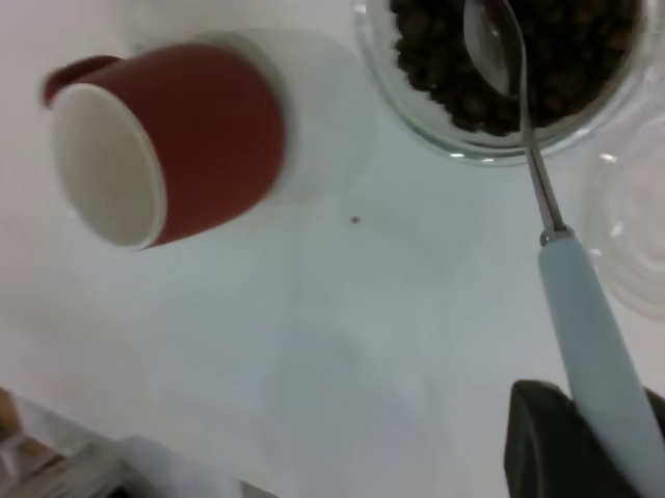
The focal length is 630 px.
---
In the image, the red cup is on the left.
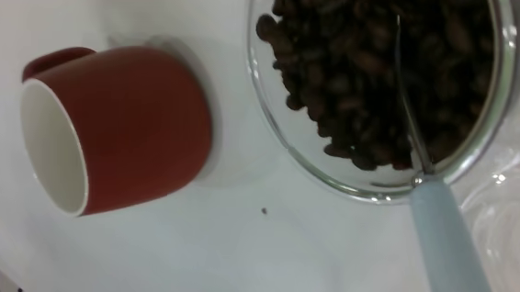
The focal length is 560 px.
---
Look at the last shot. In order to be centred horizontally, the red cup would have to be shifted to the right.
